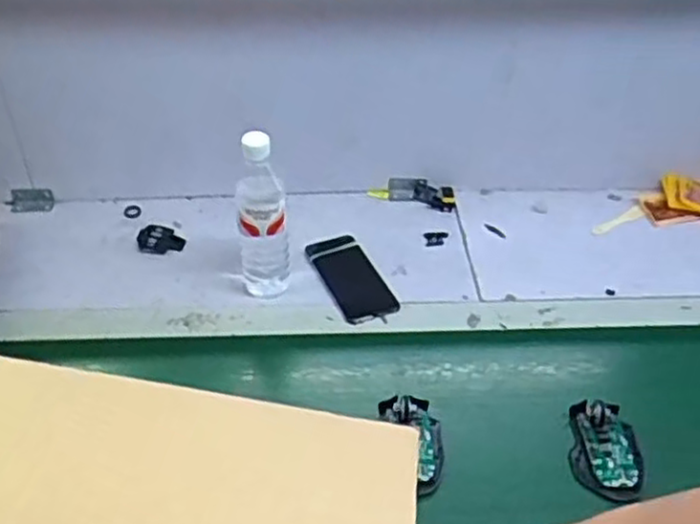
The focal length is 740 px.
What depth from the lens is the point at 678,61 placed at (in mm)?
1020

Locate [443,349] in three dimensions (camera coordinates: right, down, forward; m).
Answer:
(0.112, 0.105, 0.888)

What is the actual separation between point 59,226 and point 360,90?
481mm

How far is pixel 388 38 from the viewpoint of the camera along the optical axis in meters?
0.971

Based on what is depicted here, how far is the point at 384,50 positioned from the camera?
3.245 ft

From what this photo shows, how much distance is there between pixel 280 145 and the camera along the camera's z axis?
1157 millimetres

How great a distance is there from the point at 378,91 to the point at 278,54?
5.84 inches

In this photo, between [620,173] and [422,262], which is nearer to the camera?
[422,262]

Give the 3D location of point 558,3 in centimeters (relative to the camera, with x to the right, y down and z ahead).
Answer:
(27.2, -33.6, 95.7)

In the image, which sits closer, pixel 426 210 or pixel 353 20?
pixel 353 20

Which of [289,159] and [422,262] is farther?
[289,159]

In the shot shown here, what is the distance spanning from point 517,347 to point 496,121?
1.140 feet

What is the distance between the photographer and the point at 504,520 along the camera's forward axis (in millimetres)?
714

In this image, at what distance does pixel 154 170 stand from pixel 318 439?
2.559 ft

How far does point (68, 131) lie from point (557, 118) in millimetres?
741

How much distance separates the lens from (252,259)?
96.9 cm

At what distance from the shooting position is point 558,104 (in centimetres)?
104.3

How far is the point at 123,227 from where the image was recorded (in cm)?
106.5

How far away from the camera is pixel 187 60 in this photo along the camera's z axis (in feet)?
3.441

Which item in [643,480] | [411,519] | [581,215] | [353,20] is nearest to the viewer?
[411,519]

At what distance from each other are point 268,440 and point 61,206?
716mm

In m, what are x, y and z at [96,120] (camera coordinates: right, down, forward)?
(-0.392, -0.218, 1.138)

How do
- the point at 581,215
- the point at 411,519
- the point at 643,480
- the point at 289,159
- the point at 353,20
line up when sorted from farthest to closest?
the point at 289,159 → the point at 581,215 → the point at 353,20 → the point at 643,480 → the point at 411,519
